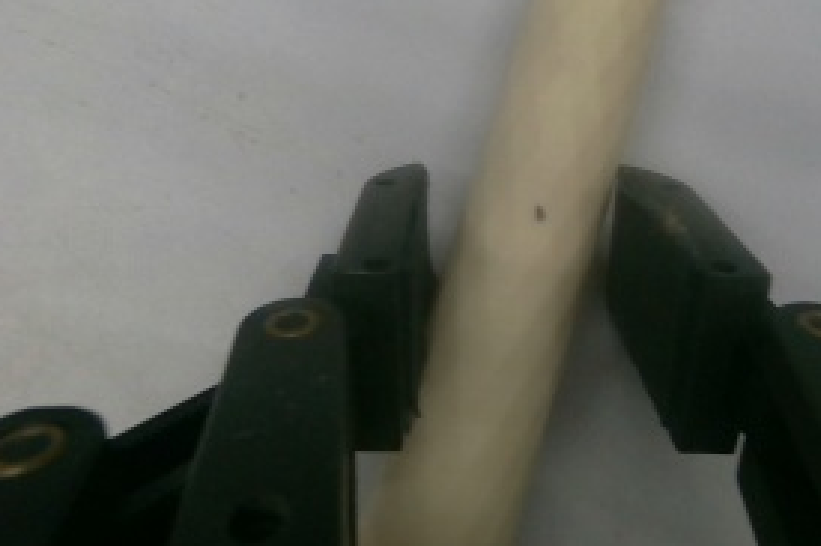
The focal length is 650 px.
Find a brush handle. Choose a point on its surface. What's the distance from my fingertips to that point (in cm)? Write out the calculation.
Where the fingertips would meet: at (519, 240), depth ≈ 11.2 cm
Brush handle: at (553, 144), depth ≈ 9.0 cm
Forward = object depth - fingertip depth = 9.0 - 11.2 = -2.2 cm
Right of the fingertips ≈ 0.3 cm
Down from the fingertips ≈ -1.5 cm
Total distance = sqrt(forward^2 + right^2 + down^2) = sqrt((-2.2)^2 + 0.3^2 + (-1.5)^2) = 2.7 cm
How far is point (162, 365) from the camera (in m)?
0.107
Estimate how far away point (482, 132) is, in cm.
12.1
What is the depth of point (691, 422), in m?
0.075
